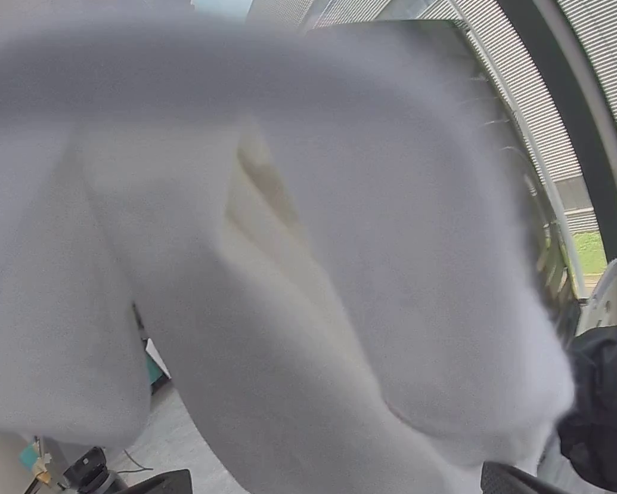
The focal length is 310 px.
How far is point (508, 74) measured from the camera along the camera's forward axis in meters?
0.54

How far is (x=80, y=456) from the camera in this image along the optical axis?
0.32 metres

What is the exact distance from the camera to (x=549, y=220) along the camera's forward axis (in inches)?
21.56

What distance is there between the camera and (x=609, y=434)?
216 millimetres

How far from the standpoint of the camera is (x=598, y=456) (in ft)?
0.76

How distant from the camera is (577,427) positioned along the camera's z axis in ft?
0.84

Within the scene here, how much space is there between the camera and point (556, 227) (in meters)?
0.56

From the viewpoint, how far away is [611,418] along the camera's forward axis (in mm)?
213

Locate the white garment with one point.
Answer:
(266, 309)
